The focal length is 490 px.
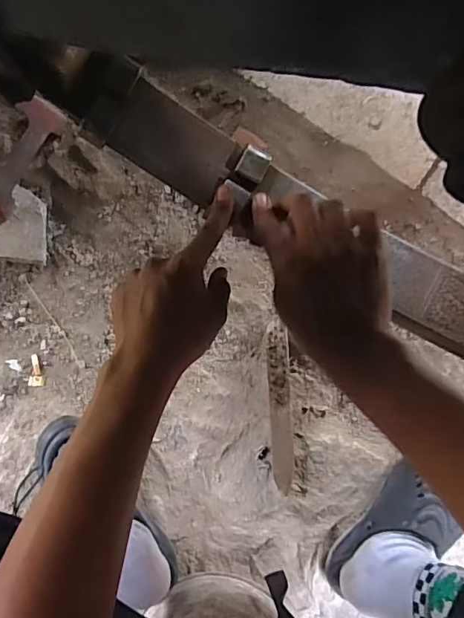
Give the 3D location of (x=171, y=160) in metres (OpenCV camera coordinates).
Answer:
(-0.057, -0.131, 0.443)

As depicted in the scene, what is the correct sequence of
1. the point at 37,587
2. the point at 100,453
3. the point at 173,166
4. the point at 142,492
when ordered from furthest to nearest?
1. the point at 142,492
2. the point at 173,166
3. the point at 100,453
4. the point at 37,587

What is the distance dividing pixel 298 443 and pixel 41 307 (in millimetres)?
416

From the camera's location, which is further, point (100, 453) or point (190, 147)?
point (190, 147)

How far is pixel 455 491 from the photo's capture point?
0.338m

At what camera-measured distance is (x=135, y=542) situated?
552 mm

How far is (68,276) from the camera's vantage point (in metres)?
0.698

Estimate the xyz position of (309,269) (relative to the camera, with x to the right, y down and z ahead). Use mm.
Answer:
(57, -29, 392)

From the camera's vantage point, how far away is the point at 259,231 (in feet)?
1.442

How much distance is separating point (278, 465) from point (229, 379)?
134 millimetres

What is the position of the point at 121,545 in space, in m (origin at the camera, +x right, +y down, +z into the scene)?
(-0.078, 0.166, 0.325)

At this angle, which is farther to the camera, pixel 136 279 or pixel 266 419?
pixel 266 419

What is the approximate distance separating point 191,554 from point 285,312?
43.3 centimetres

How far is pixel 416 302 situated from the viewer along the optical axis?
19.05 inches

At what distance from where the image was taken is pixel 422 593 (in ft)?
1.750

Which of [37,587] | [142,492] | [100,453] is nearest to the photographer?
[37,587]

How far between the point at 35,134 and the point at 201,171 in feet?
1.162

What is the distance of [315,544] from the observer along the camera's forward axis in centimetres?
67.2

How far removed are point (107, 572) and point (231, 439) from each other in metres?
0.380

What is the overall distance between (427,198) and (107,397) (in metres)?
0.595

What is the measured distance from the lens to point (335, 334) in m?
0.393

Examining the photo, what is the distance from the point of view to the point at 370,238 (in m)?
0.410

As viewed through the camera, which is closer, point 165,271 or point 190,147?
point 165,271
